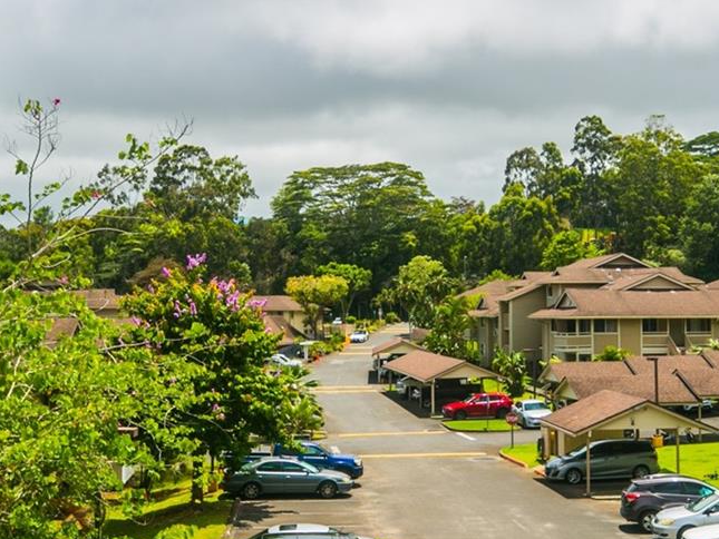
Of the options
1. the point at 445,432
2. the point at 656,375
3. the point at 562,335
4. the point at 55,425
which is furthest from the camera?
the point at 562,335

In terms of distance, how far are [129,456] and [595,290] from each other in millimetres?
60415

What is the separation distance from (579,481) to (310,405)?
10529 mm

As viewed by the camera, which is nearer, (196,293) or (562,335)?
(196,293)

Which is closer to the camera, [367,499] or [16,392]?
[16,392]

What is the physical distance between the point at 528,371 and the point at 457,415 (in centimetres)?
1277

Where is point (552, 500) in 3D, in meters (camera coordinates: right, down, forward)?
(6.76, 8.09, 38.36)

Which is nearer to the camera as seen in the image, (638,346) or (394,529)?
(394,529)

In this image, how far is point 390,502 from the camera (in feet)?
126

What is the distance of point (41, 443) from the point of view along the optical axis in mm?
11860

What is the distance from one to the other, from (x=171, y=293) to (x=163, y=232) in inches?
797

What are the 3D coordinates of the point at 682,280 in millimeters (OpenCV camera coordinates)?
(22468, 767, 75711)

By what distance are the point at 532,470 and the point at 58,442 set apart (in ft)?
115

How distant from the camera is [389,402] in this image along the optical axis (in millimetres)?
71426

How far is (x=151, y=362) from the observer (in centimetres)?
1538

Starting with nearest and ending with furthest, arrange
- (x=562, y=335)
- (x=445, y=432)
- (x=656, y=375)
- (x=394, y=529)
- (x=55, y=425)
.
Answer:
(x=55, y=425) → (x=394, y=529) → (x=656, y=375) → (x=445, y=432) → (x=562, y=335)

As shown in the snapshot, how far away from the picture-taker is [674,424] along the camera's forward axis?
43.6 metres

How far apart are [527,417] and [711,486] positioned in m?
23.3

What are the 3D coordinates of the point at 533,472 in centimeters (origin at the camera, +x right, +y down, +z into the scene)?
(705, 822, 4435)

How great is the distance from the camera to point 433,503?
38113 mm

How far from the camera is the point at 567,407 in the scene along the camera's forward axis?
4595cm

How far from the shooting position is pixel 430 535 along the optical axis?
32.8 meters

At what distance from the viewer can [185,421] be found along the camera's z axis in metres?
35.1
